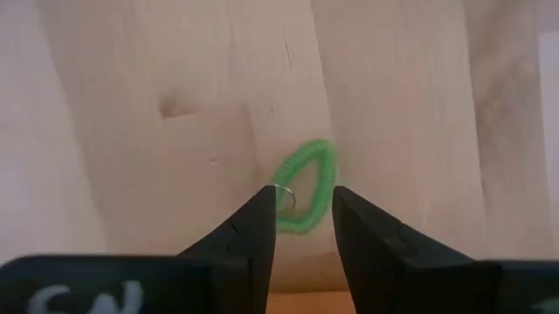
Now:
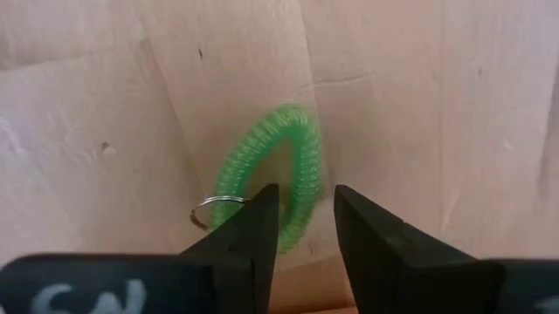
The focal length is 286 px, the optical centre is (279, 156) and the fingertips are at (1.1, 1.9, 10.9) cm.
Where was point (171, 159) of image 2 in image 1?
[247, 169]
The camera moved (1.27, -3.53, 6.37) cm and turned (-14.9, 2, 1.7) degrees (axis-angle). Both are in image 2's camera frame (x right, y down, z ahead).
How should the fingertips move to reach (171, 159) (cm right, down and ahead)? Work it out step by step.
Match in image 1: (247, 169)
Lens distortion: small
Corrected for the turn = (247, 169) rotated by (14.9, -2, -1.7) degrees = (235, 95)
Shift in x = 235 - 171 = 64 px
Pixels from centre = 235 - 279 = -44 px
Depth = (focal length * move right - pixels from centre * move ahead) / shift = (286 * 1.27 - (-44) * 6.37) / 64 = (363.22 - (-280.28)) / 64 = 643.5 / 64 = 10.1 cm
Right of the camera = (x - centre x) * depth / focal length = (171 - 279) * 10.1 / 286 = -3.8 cm
Down from the camera = (y - centre y) * depth / focal length = (159 - 156) * 10.1 / 286 = 0.1 cm
Offset = (right, down, depth) - fingertips = (-3.8, 0.1, 10.1) - (1.1, 1.9, 10.9) = (-4.9, -1.8, -0.8) cm
If I closed now, would that point be between the fingertips? no
